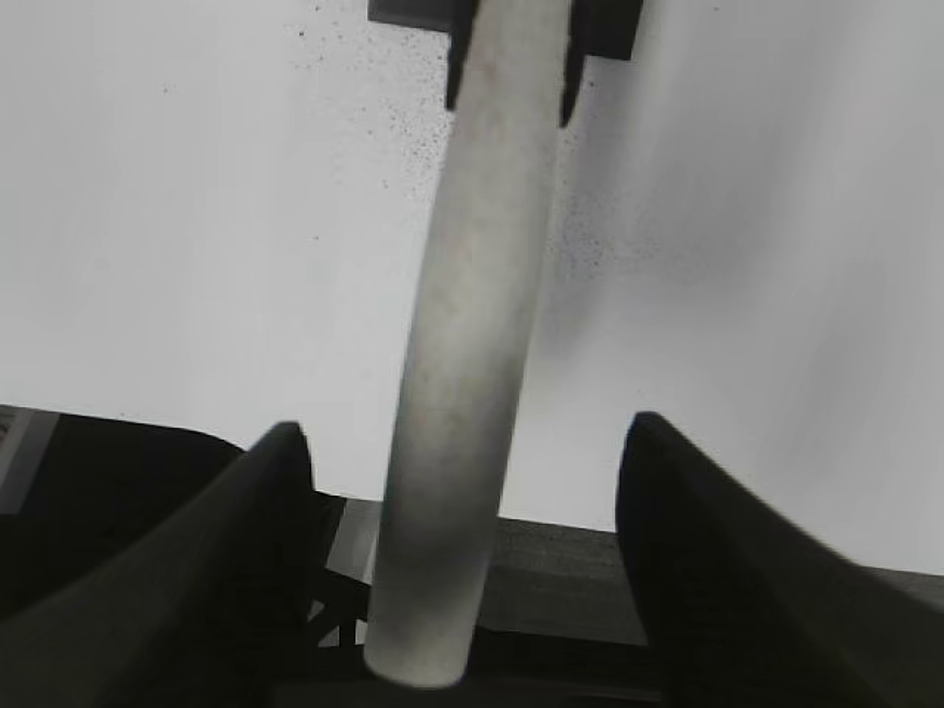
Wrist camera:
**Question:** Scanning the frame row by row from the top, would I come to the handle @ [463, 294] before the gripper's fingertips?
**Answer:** yes

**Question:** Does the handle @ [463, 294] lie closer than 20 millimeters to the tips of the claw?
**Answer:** no

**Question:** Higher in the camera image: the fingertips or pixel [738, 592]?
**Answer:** the fingertips

